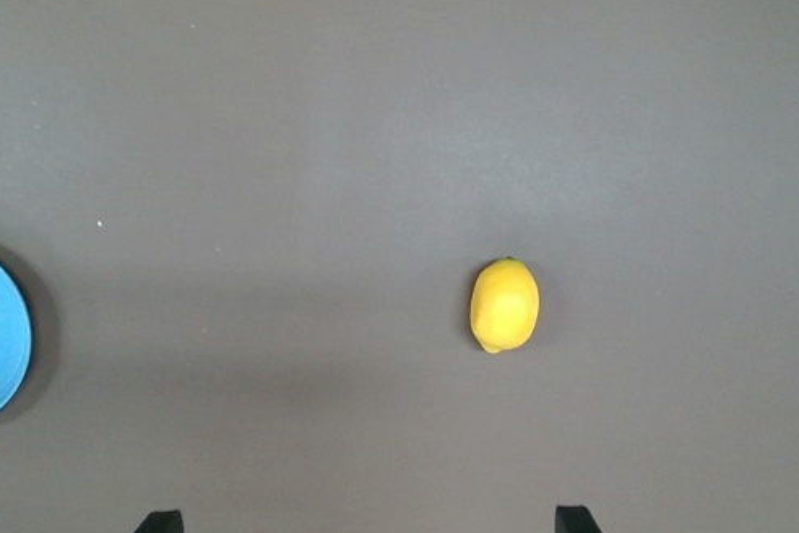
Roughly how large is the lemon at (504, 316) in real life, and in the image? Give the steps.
Real span ~ 8.7 cm
Edges: (504, 259), (504, 351)
Span in pixels = 351 - 259 = 92 px
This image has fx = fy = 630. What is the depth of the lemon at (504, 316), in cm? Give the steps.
Distance from the camera = focal length * real span / span in pixels = 630 * 8.7 / 92 = 59.6 cm
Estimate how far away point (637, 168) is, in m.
0.620
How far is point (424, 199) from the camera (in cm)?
62.0
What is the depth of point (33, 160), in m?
0.609
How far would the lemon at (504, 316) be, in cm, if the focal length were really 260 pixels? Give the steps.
Distance from the camera = focal length * real span / span in pixels = 260 * 8.7 / 92 = 24.6 cm
